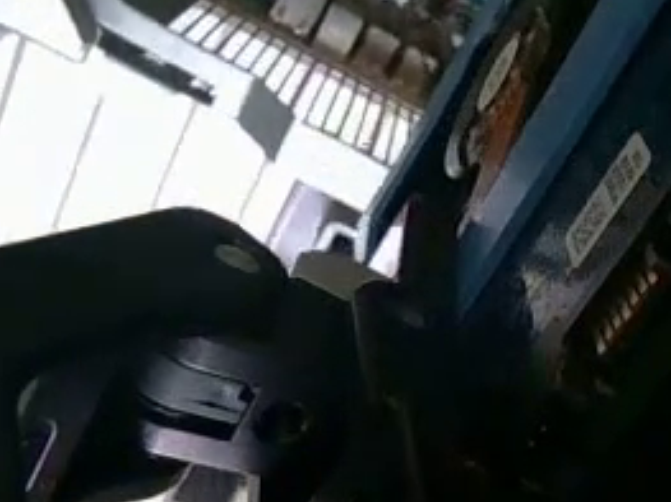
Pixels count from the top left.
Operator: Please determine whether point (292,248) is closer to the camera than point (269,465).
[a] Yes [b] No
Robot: [b] No
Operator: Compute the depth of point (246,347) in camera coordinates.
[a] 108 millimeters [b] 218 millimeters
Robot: [a] 108 millimeters
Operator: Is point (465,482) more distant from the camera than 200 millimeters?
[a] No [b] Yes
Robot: [a] No
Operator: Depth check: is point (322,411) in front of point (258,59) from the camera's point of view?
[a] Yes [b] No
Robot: [a] Yes
